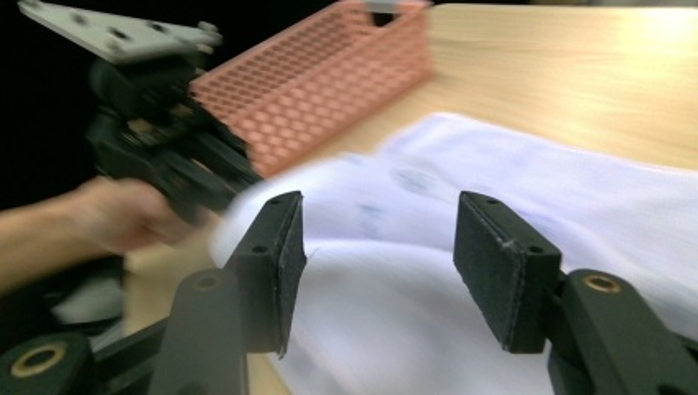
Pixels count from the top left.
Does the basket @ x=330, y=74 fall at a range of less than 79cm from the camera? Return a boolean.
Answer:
True
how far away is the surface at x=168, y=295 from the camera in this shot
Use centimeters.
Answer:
31.9cm
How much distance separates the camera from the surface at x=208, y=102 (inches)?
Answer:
20.1in
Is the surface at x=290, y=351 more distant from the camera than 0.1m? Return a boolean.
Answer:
True
